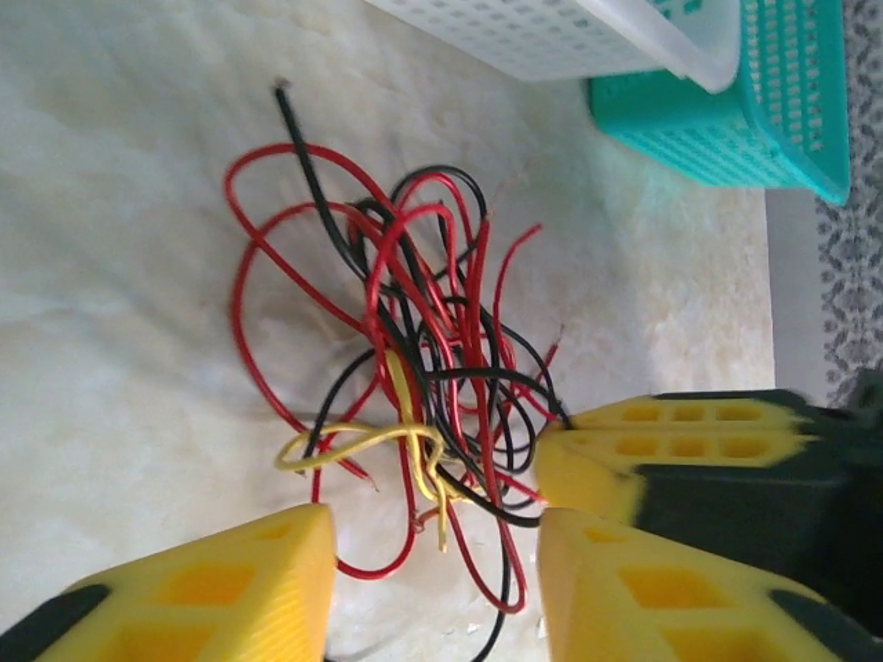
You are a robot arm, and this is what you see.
(1) Are the fingertips left or right of the teal basket at x=774, y=131 from this viewpoint?
Solution: Left.
(2) Name the horizontal side of the white basket at x=534, y=40, as seen in the picture, where the gripper is.
Solution: Left.
